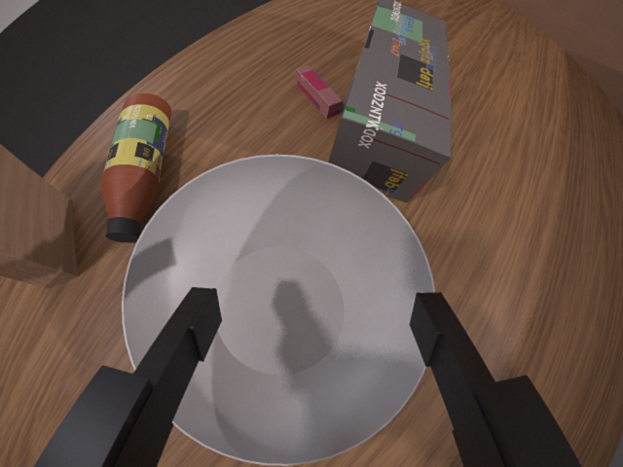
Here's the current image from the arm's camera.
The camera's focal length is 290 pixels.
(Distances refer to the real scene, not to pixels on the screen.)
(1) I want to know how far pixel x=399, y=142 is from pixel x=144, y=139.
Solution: roughly 208 millimeters
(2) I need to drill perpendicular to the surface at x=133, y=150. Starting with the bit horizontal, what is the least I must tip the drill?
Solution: roughly 64 deg
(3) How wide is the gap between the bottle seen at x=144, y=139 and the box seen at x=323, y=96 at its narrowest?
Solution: roughly 140 millimeters
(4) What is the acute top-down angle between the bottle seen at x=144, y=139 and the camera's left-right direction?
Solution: roughly 85 deg
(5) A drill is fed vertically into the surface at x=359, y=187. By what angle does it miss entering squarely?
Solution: roughly 84 deg
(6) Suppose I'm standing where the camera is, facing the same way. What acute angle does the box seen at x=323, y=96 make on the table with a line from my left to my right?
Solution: roughly 57 deg
